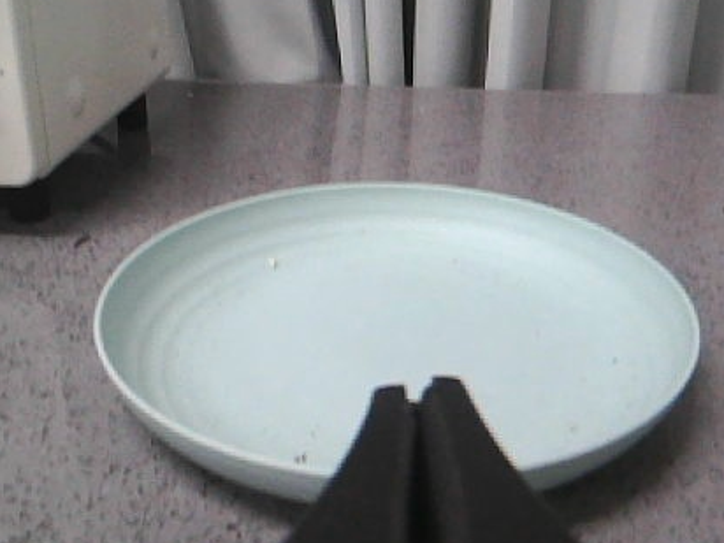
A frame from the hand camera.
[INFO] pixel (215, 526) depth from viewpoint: 240 millimeters.
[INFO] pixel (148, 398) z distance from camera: 275 millimeters.
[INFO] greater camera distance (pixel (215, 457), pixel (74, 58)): Pixel (74, 58).
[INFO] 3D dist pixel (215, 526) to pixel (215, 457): 23 millimeters.
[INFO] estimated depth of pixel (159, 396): 280 millimeters.
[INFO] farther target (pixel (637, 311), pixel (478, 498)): Pixel (637, 311).
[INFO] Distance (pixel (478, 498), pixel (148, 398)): 206 millimeters.
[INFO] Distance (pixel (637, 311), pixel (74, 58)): 275 millimeters.
